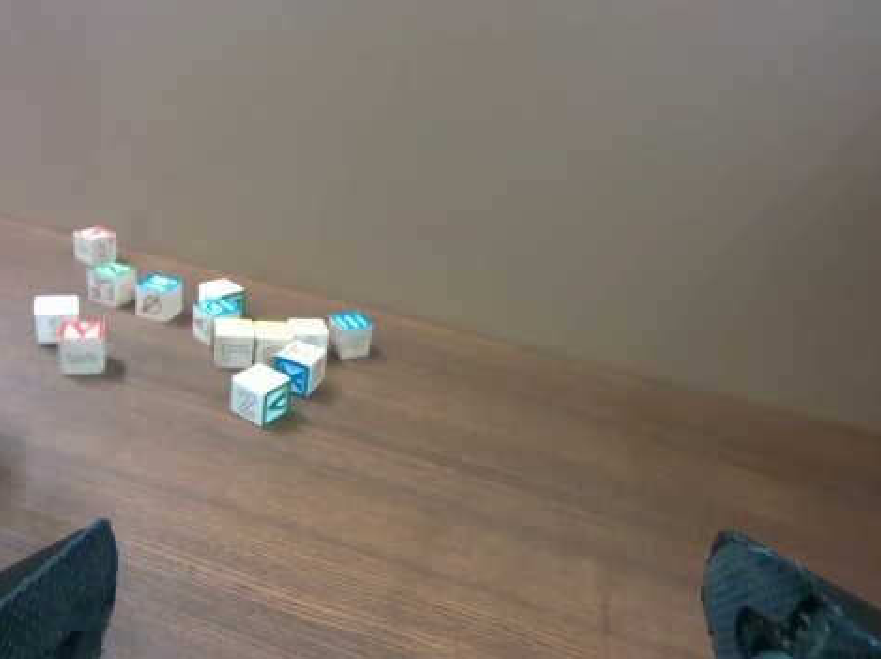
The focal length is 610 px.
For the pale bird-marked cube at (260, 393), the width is 4.1 cm.
